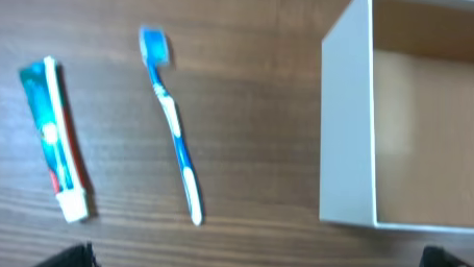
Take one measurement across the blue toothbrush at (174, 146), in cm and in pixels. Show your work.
True span ~ 18.3 cm
Endpoints: (149, 28), (191, 220)
Span in pixels = sqrt((191 - 149)**2 + (220 - 28)**2) = 197 px
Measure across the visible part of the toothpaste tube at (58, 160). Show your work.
True span ~ 14.3 cm
Endpoints: (36, 62), (72, 221)
Span in pixels = sqrt((72 - 36)**2 + (221 - 62)**2) = 163 px
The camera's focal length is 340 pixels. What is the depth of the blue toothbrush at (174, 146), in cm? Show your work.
Distance from the camera = focal length * true span / span in pixels = 340 * 18.3 / 197 = 31.6 cm
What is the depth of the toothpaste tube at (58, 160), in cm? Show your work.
Distance from the camera = focal length * true span / span in pixels = 340 * 14.3 / 163 = 29.8 cm
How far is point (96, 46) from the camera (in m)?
0.315
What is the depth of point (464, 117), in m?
0.362
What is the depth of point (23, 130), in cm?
29.1
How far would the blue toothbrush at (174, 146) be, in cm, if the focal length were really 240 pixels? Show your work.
Distance from the camera = focal length * true span / span in pixels = 240 * 18.3 / 197 = 22.3 cm
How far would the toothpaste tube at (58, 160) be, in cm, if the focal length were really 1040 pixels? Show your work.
Distance from the camera = focal length * true span / span in pixels = 1040 * 14.3 / 163 = 91.2 cm
